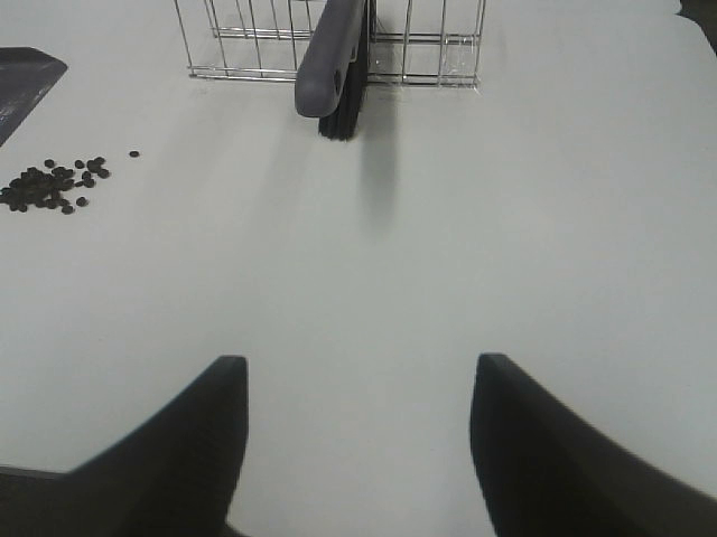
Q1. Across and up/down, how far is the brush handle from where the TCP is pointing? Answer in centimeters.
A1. 1.0 cm to the left and 6.9 cm up

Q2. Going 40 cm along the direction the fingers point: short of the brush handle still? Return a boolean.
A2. false

